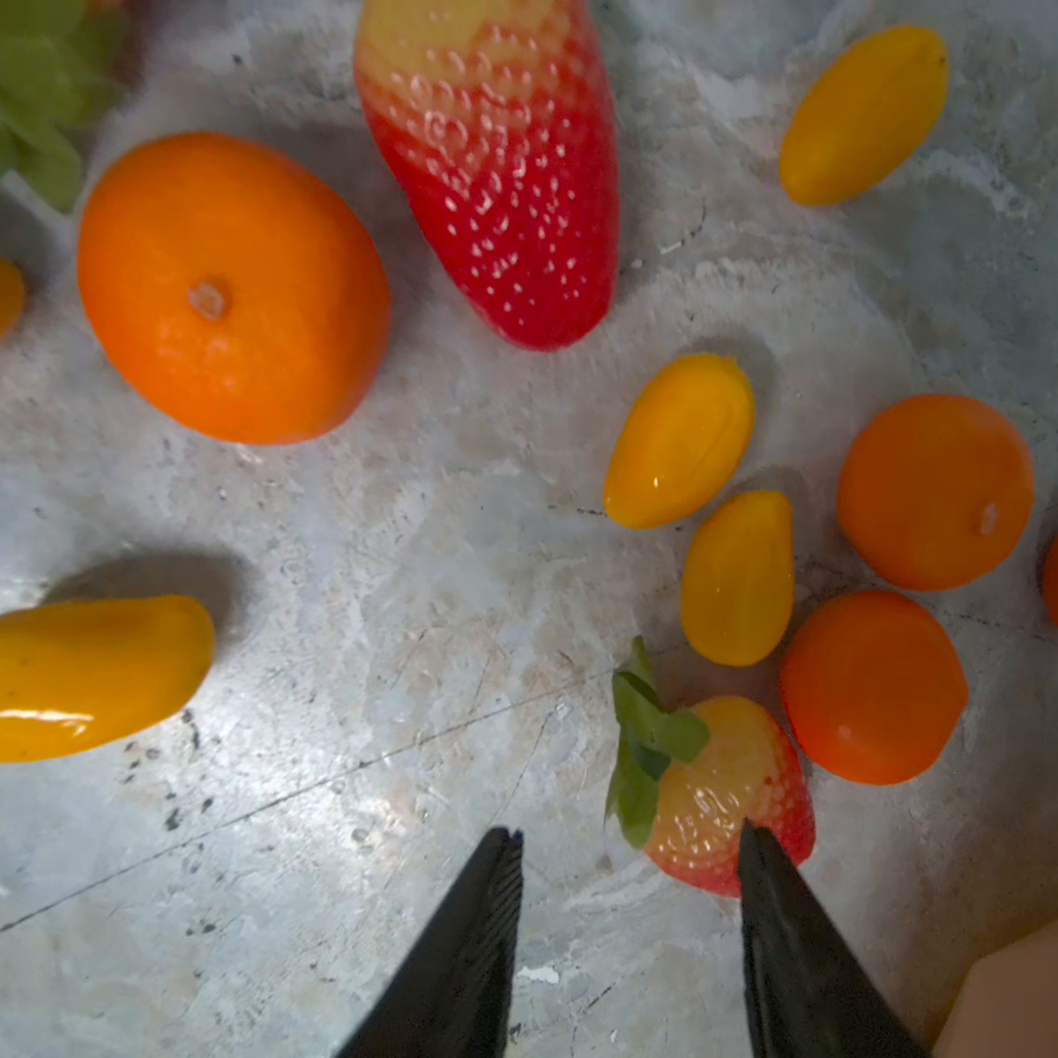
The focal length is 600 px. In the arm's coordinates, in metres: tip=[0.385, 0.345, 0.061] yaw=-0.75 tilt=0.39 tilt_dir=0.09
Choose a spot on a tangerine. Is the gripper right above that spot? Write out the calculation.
Tangerine: at (233, 280)
Spot straight below the gripper: (562, 710)
Gap right in the picture ≈ -0.052 m
Gap up in the picture ≈ 0.084 m
Picture right, in the arm's axes = (cos(yaw), sin(yaw)) = (cos(-0.75), sin(-0.75)) = (0.732, -0.682)
Picture up, in the arm's axes = (-sin(yaw), cos(yaw)) = (0.682, 0.732)
Move = gap right * picture right + gap up * picture up = -0.052 * (0.732, -0.682) + 0.084 * (0.682, 0.732) = (0.019, 0.097) m
Goal = tip + move = (0.385, 0.345) + (0.019, 0.097) = (0.404, 0.442) m
Length of the move = sqrt(0.019^2 + 0.097^2) = 0.099 m
Lined up (within 0.02 m)? 0.099 >= 0.02, so no
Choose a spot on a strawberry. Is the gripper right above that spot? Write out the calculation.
Strawberry: at (486, 97)
Spot straight below the gripper: (562, 710)
Gap right in the picture ≈ -0.017 m
Gap up in the picture ≈ 0.110 m
Picture right, in the arm's axes = (cos(yaw), sin(yaw)) = (cos(-0.75), sin(-0.75)) = (0.732, -0.682)
Picture up, in the arm's axes = (-sin(yaw), cos(yaw)) = (0.682, 0.732)
Move = gap right * picture right + gap up * picture up = -0.017 * (0.732, -0.682) + 0.110 * (0.682, 0.732) = (0.063, 0.092) m
Goal = tip + move = (0.385, 0.345) + (0.063, 0.092) = (0.448, 0.437) m
Length of the move = sqrt(0.063^2 + 0.092^2) = 0.112 m
Lined up (within 0.02 m)? 0.112 >= 0.02, so no
